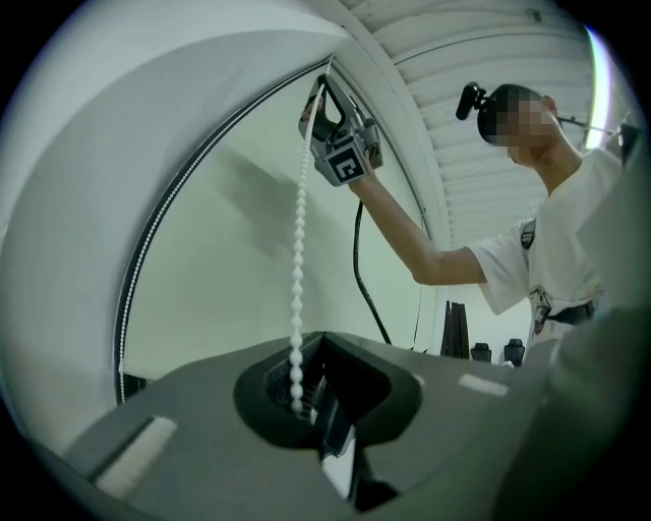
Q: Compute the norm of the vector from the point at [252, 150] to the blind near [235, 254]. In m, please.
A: 0.212 meters
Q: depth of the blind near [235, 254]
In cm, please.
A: 23.1 centimeters
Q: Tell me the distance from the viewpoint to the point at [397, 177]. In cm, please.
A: 93.0 centimeters
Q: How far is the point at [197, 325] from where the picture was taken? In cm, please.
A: 17.9 centimeters
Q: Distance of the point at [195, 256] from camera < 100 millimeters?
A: No
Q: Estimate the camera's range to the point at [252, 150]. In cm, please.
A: 25.1 centimeters
